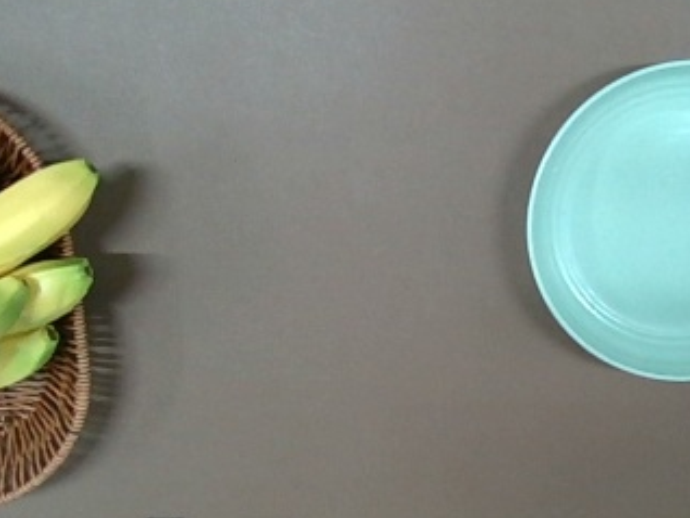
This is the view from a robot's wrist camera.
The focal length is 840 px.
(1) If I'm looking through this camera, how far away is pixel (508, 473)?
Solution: Its depth is about 56.2 cm.
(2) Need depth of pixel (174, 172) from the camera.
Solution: Depth: 55.6 cm.
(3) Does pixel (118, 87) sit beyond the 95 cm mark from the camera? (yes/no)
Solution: No
